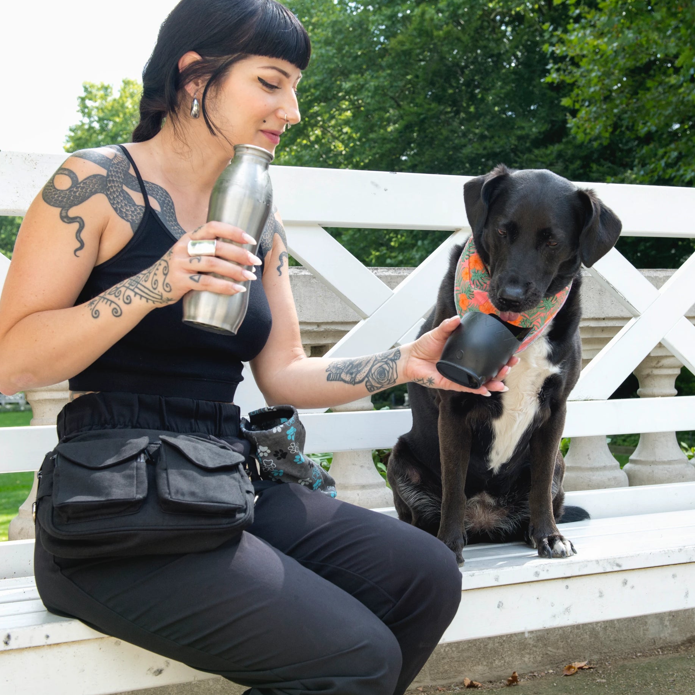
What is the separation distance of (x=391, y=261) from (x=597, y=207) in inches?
624

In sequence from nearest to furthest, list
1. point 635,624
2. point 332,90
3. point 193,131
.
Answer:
point 193,131
point 635,624
point 332,90

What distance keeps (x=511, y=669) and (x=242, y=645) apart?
5.66 ft

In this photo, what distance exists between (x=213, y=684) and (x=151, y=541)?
4.30 feet

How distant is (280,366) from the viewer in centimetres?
224

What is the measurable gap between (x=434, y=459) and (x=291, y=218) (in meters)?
1.04

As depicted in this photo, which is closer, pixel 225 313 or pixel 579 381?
pixel 225 313

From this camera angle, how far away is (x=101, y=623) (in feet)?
5.36

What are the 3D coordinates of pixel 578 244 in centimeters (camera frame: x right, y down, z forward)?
(79, -35, 259)

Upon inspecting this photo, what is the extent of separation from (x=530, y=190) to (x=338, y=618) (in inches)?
63.7

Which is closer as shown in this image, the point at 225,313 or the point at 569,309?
the point at 225,313

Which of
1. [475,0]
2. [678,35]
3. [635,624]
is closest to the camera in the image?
[635,624]

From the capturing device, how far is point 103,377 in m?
1.82

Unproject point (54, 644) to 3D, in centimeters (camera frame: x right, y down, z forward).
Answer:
(-66, 66, 169)

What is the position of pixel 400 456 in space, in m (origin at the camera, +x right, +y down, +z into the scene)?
(0.20, 0.42, 2.89)

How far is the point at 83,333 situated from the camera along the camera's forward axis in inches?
64.4

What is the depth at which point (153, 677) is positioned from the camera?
174 centimetres

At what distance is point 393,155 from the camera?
1865 cm

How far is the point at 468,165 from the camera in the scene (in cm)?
1714

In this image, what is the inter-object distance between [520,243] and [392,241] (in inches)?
628

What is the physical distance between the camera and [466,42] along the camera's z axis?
57.5 ft

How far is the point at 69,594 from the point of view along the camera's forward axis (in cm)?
164

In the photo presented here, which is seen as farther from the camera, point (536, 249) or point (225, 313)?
point (536, 249)
